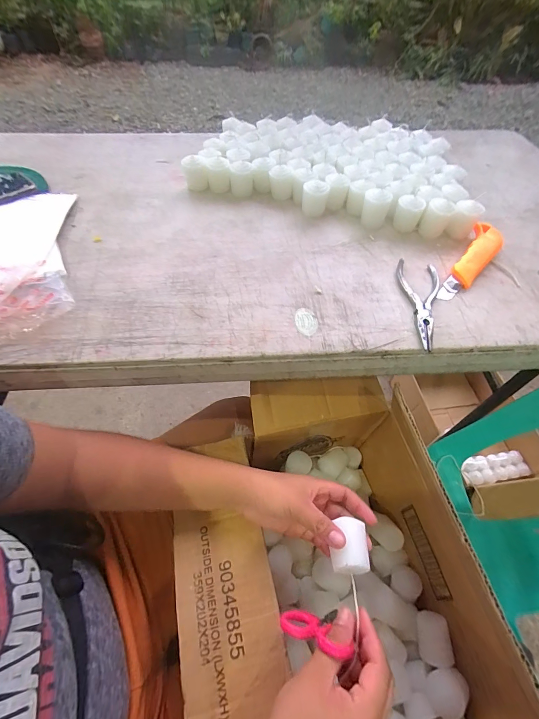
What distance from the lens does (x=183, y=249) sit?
0.447 meters

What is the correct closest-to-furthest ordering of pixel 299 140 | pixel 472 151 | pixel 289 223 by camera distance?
1. pixel 289 223
2. pixel 299 140
3. pixel 472 151

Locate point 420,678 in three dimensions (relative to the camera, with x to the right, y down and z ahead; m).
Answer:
(0.177, 0.375, 0.383)

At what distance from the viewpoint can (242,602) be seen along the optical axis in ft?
1.091

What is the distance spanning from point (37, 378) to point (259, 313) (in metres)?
0.253

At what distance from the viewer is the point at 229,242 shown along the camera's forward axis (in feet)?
1.501

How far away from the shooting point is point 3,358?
335 millimetres

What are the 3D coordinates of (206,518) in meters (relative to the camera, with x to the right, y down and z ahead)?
(-0.074, 0.186, 0.381)

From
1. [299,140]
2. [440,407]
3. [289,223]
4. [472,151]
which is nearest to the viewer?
[289,223]

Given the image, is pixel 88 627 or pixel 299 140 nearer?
pixel 88 627

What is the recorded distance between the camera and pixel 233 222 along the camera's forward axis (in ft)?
1.622

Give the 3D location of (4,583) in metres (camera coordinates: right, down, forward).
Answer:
(-0.170, 0.144, 0.209)

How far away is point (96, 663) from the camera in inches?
11.47

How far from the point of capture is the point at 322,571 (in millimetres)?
456

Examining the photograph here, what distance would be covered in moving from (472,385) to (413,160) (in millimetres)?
888

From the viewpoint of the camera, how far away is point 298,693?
242 millimetres

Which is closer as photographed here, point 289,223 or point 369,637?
point 369,637

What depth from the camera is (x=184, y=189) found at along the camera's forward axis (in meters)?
0.545

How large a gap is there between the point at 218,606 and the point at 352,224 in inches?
20.72

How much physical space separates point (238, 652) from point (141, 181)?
66.5cm

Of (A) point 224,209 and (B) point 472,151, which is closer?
(A) point 224,209

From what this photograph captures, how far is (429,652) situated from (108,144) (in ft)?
3.088

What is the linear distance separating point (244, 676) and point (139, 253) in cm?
47.9
